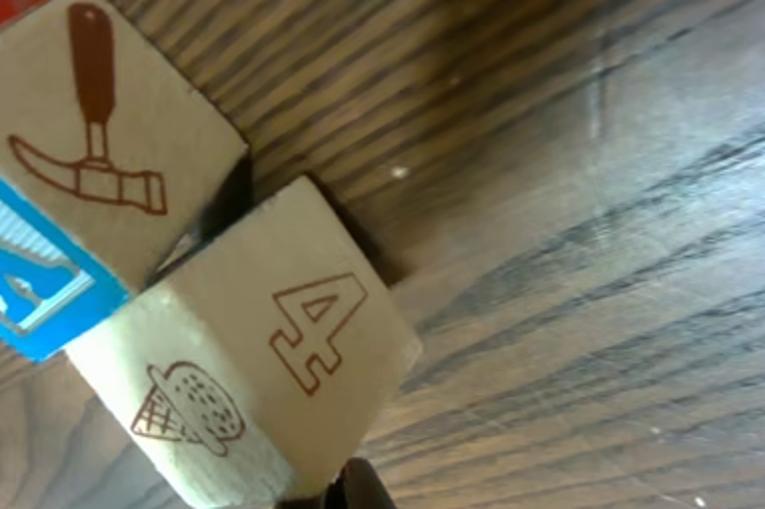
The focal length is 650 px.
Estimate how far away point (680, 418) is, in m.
0.102
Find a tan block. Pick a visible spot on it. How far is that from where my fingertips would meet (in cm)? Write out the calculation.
Where the fingertips would meet: pixel (328, 492), depth ~ 9.5 cm
Tan block: pixel (248, 366), depth ~ 8.0 cm
Ahead = object depth - fingertip depth = 8.0 - 9.5 = -1.5 cm
Right of the fingertips ~ -1.0 cm
Down from the fingertips ~ -2.1 cm
Distance = sqrt(ahead**2 + right**2 + down**2) = sqrt((-1.5)**2 + (-1.0)**2 + (-2.1)**2) = 2.8 cm
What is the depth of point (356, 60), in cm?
7.9
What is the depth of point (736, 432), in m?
0.100
